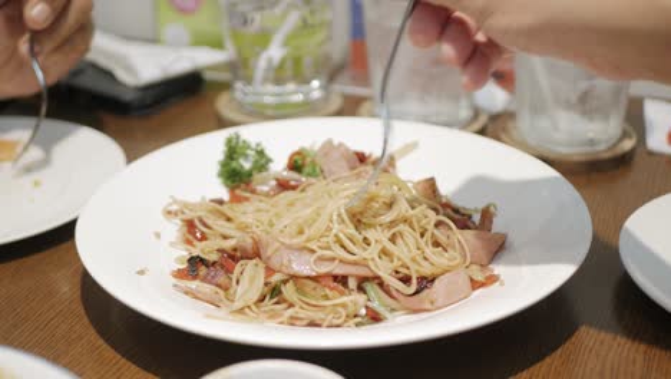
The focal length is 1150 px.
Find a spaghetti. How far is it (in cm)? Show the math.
Pixel: (324, 251)
Opposite edges: (175, 246), (496, 277)
Size in pixels = √((496 − 175)² + (277 − 246)²) = 322 px
Real size ≈ 18.5 cm
Depth = focal length × real size / size in pixels = 1150 × 18.5 / 322 = 66.1 cm
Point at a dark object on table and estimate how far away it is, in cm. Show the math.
Pixel: (124, 95)
Opposite edges: (60, 88), (197, 92)
Size in pixels = √((197 − 60)² + (92 − 88)²) = 137 px
Real size ≈ 11.1 cm
Depth = focal length × real size / size in pixels = 1150 × 11.1 / 137 = 93.2 cm
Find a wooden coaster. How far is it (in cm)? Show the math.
Pixel: (567, 160)
Opposite edges: (486, 134), (630, 160)
Size in pixels = √((630 − 486)² + (160 − 134)²) = 146 px
Real size ≈ 10.3 cm
Depth = focal length × real size / size in pixels = 1150 × 10.3 / 146 = 81.1 cm
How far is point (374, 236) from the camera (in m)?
0.681
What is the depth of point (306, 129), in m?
0.791
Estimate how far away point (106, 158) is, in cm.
77.8
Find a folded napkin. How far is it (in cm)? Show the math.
Pixel: (149, 59)
Opposite edges: (86, 56), (230, 59)
Size in pixels = √((230 − 86)² + (59 − 56)²) = 144 px
Real size ≈ 11.9 cm
Depth = focal length × real size / size in pixels = 1150 × 11.9 / 144 = 95.0 cm
